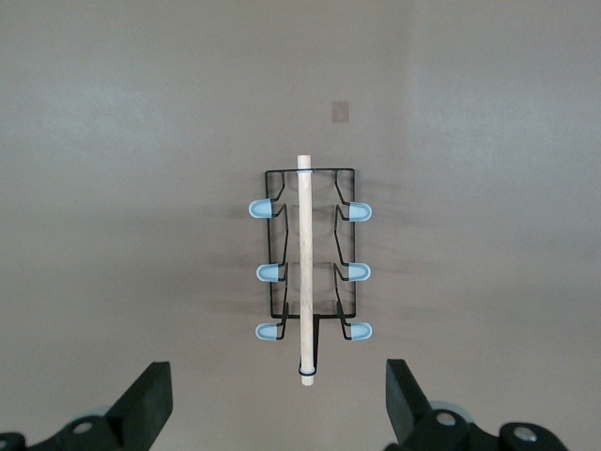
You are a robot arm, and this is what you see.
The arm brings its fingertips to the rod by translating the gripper 0.012 meters right, 0.077 meters up and 0.221 meters forward.
